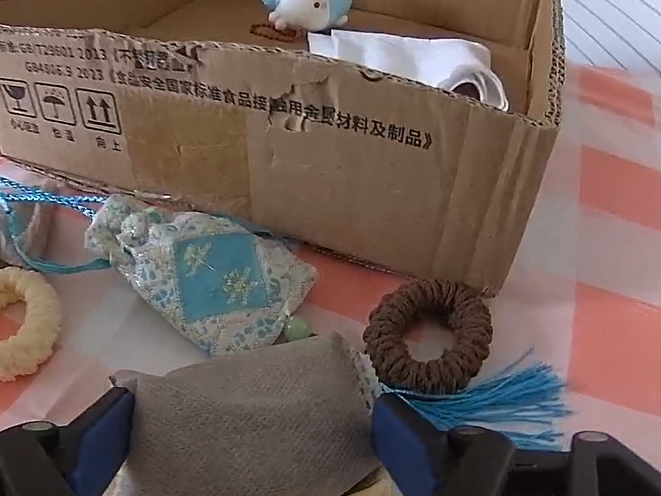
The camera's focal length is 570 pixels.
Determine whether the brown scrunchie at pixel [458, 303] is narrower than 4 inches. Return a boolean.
True
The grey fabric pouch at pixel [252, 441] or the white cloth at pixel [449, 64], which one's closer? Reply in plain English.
Checking the white cloth at pixel [449, 64] against the grey fabric pouch at pixel [252, 441], the one with less depth is the grey fabric pouch.
